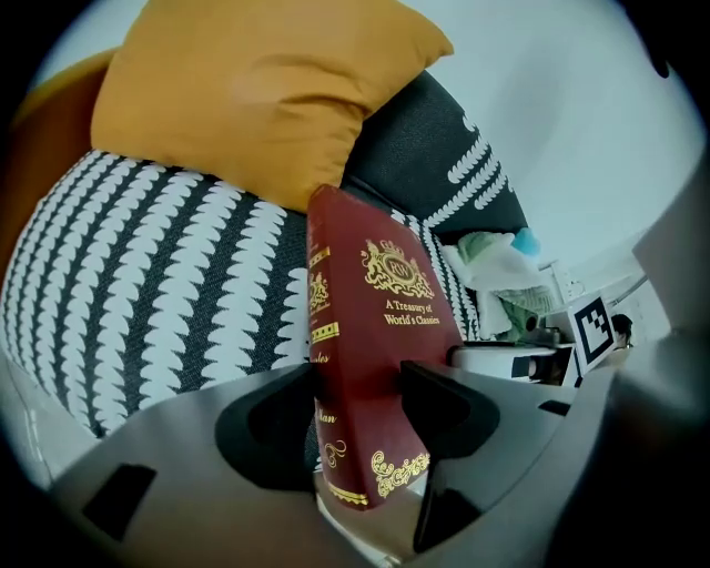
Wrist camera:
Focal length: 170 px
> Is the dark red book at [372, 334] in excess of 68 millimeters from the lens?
yes
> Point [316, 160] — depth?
Close to 16.7 centimeters.
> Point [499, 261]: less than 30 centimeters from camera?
no
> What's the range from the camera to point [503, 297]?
41.0 centimeters or so.
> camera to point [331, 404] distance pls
The depth is 7.8 centimeters.
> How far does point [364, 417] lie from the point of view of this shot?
Looks like 7.5 centimeters.
